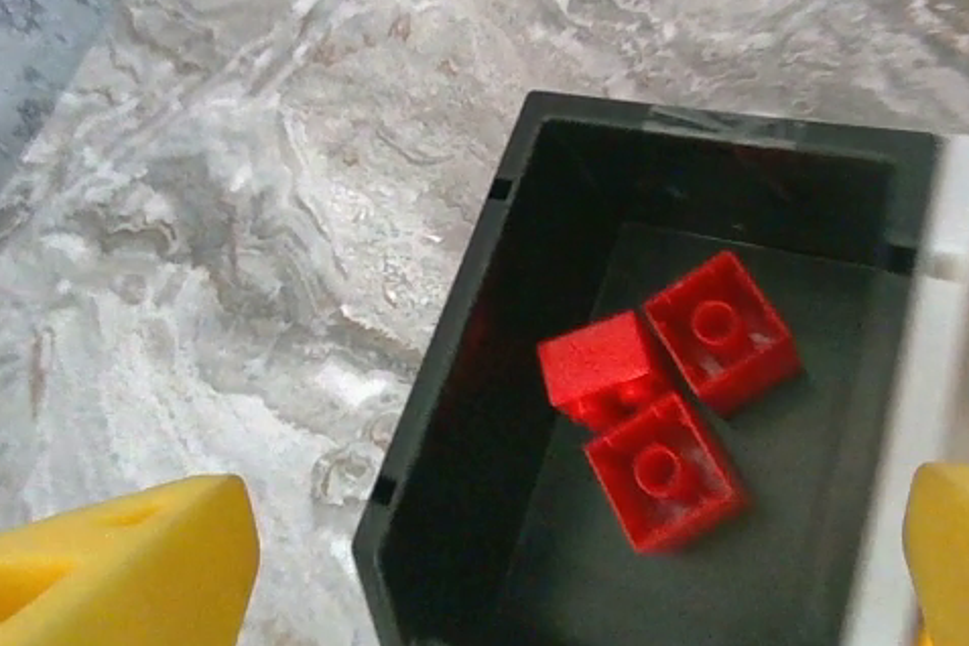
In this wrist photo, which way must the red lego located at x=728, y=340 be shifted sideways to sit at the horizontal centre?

Left.

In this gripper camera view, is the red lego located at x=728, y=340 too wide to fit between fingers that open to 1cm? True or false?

True.

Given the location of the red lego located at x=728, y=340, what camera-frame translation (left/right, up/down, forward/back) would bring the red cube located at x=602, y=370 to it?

Right 3.6cm, up 0.9cm, back 0.4cm.

